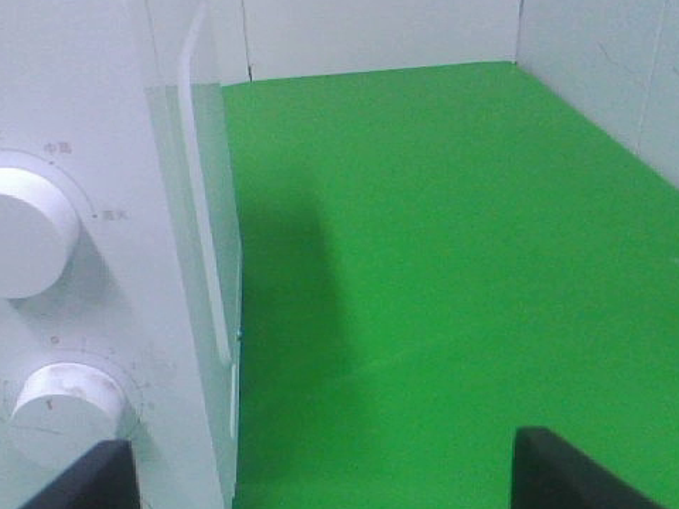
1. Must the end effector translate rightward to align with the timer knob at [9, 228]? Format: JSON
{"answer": false}
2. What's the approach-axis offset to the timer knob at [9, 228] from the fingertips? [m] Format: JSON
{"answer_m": 0.100}
